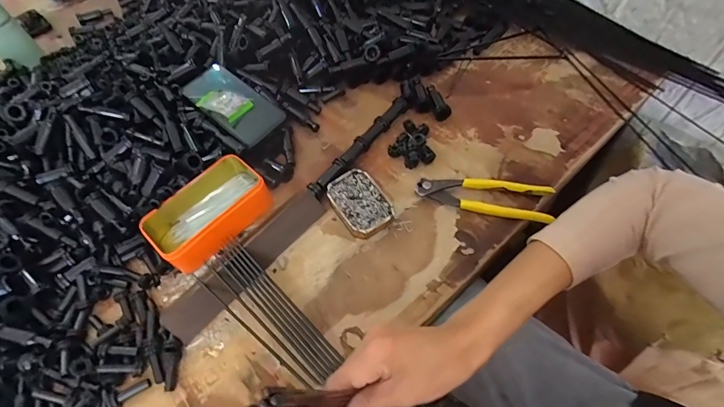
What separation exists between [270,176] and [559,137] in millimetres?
391

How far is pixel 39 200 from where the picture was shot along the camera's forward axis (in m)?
0.48

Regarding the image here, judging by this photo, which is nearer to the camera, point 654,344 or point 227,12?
point 654,344

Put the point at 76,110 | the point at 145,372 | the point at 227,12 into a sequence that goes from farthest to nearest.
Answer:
the point at 227,12 > the point at 76,110 > the point at 145,372

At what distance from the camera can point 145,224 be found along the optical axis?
0.43 meters

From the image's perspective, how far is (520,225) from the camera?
0.44m

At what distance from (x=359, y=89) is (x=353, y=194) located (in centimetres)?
21.3

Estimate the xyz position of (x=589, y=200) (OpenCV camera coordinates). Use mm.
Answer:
(214, -2, 345)

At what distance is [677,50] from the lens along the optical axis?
526mm

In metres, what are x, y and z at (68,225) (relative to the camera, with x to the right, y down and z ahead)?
(-0.366, 0.028, 0.458)

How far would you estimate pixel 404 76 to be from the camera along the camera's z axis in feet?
1.88

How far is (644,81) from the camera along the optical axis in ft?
1.68

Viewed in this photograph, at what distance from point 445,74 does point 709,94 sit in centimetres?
35.5

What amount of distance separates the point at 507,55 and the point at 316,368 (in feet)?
1.71

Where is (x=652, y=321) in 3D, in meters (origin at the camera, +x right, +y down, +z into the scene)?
(0.425, 0.172, 0.537)

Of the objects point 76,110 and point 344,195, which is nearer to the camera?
point 344,195

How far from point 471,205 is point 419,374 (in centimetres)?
22.1

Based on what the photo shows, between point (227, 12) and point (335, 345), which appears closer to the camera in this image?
point (335, 345)

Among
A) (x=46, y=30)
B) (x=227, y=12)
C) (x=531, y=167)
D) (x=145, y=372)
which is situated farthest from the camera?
(x=46, y=30)

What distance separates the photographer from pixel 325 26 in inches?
23.72

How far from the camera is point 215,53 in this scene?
0.58 meters

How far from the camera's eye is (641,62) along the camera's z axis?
0.52 m

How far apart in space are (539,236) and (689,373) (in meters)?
0.47
